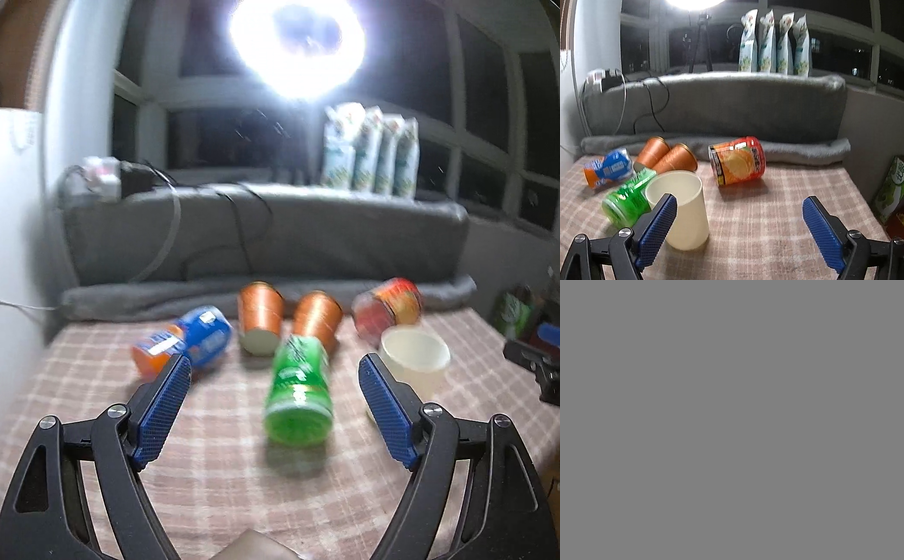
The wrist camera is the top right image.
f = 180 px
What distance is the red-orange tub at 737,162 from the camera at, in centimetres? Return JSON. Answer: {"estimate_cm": 31.4}
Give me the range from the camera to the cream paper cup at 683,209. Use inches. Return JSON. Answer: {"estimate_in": 7.1}
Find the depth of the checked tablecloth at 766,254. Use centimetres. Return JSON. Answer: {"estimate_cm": 20.2}
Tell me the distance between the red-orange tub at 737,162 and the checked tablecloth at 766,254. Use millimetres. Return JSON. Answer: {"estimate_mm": 167}
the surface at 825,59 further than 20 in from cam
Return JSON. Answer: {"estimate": true}
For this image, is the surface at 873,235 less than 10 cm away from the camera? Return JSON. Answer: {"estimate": false}
